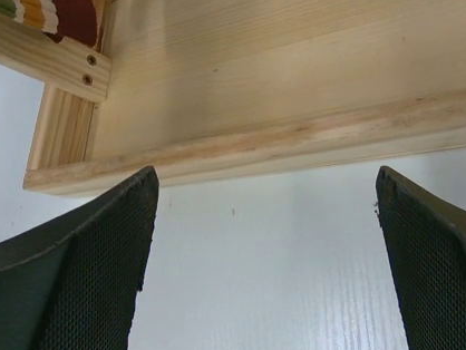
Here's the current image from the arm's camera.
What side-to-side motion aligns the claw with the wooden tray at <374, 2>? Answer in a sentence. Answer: With respect to the gripper tips, the lateral displacement of the wooden tray at <374, 2> is 7.7 centimetres to the right.
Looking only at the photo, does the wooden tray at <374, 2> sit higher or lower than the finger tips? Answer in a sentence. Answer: In the photo, the wooden tray at <374, 2> appears higher than the finger tips.
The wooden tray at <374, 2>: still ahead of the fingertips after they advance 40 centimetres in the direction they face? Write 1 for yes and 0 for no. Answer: 0
